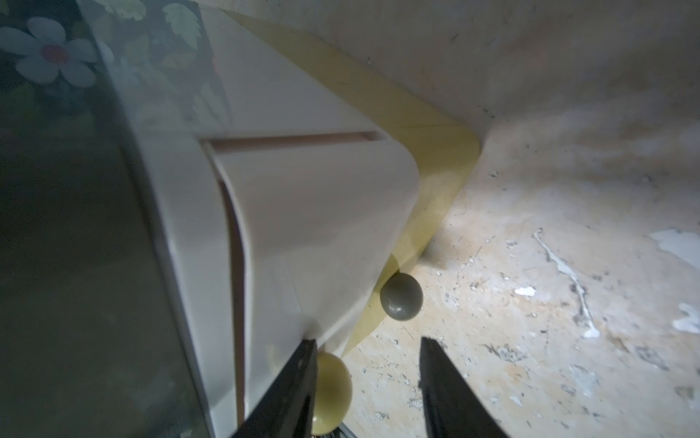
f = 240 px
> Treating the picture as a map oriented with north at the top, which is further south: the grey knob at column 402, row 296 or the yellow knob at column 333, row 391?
the yellow knob
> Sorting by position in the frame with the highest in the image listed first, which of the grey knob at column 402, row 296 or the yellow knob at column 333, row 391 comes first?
the grey knob
